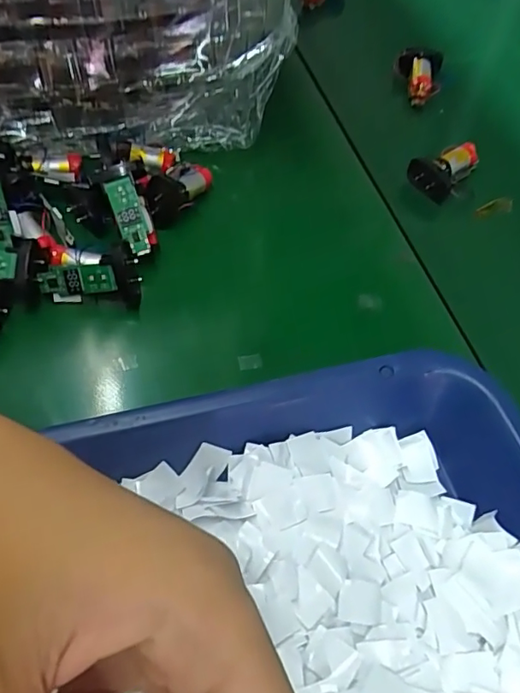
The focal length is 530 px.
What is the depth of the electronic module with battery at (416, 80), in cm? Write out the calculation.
Edges: (417, 48), (417, 107)
Real size ≈ 4.7 cm
Apparent size = 107 - 48 = 59 px
Distance = focal length × real size / apparent size = 530 × 4.7 / 59 = 42.2 cm
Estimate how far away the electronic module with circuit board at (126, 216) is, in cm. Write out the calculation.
Edges: (110, 167), (147, 254)
Real size ≈ 5.3 cm
Apparent size = √((147 - 110)² + (254 - 167)²) = 95 px
Distance = focal length × real size / apparent size = 530 × 5.3 / 95 = 29.6 cm
